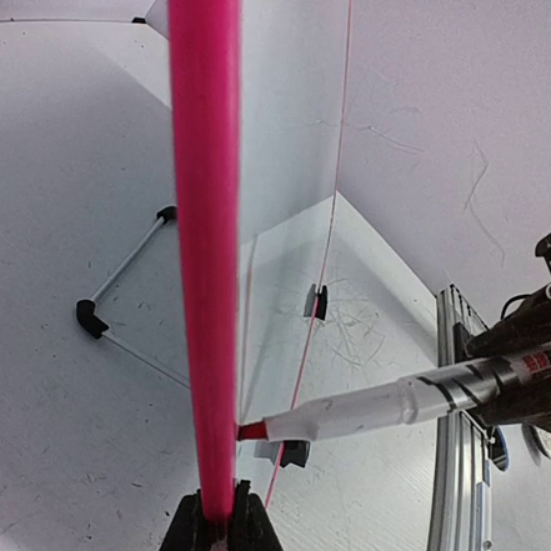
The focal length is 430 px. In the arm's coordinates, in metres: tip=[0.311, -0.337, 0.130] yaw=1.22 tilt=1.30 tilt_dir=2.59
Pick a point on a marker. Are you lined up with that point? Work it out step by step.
Marker: at (425, 396)
Spot straight below the gripper: (225, 507)
Error right in the picture ~ 0.011 m
Error up in the picture ~ 0.007 m
Picture right, in the arm's axes = (cos(yaw), sin(yaw)) = (cos(1.22), sin(1.22)) = (0.344, 0.939)
Picture up, in the arm's axes = (-sin(yaw), cos(yaw)) = (-0.939, 0.344)
Move = error right * picture right + error up * picture up = 0.011 * (0.344, 0.939) + 0.007 * (-0.939, 0.344) = (-0.003, 0.013) m
New position = tip + move = (0.311, -0.337) + (-0.003, 0.013) = (0.308, -0.324) m
Distance to move = sqrt((-0.003)**2 + 0.013**2) = 0.013 m
Lined up (within 0.02 m)? 0.013 < 0.02, so yes
